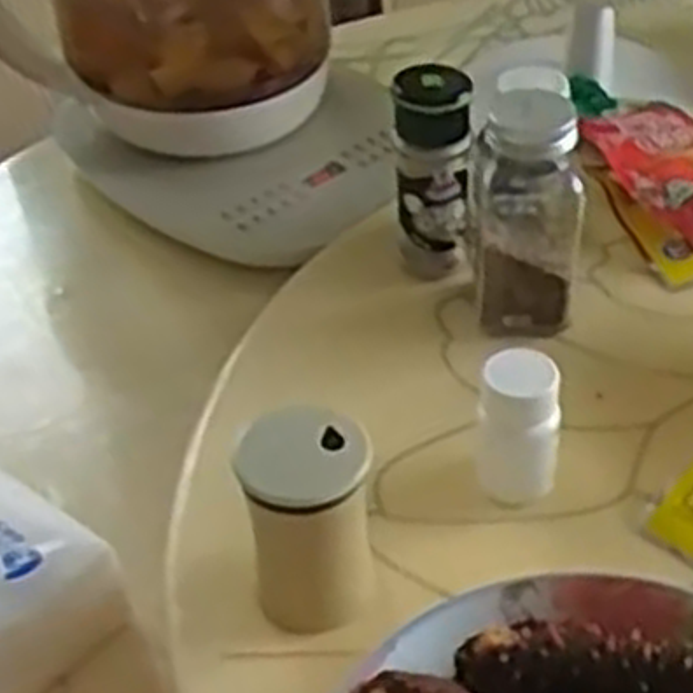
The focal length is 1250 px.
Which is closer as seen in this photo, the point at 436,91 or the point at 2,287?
the point at 436,91

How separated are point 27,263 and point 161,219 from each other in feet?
0.25

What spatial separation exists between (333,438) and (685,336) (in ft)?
0.78

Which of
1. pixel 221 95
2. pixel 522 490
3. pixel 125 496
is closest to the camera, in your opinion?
pixel 522 490

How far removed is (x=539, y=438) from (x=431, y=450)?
0.07 meters

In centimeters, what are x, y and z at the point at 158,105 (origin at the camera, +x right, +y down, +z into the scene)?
(-10.4, -13.5, 74.3)

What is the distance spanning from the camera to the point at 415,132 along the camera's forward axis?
2.026ft

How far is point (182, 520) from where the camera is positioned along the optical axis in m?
0.57

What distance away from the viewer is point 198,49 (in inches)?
28.51

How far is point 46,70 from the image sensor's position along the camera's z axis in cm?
78.6

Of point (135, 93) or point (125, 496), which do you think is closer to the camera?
point (125, 496)

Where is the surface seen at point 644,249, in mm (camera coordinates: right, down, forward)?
(161, -53, 669)

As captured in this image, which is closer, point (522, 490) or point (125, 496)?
point (522, 490)

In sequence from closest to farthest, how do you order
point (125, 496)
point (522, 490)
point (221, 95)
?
point (522, 490) → point (125, 496) → point (221, 95)

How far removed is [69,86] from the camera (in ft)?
2.60

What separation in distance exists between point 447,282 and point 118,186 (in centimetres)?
21.7

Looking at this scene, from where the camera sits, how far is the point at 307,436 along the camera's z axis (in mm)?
470

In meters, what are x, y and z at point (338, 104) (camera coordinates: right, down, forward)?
(-0.003, -0.154, 0.818)

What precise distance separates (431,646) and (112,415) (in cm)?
25.5

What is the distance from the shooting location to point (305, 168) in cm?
75.7

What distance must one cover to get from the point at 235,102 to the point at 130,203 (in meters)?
0.09

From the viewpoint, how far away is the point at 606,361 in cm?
61.6

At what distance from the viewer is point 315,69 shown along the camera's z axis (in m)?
0.76
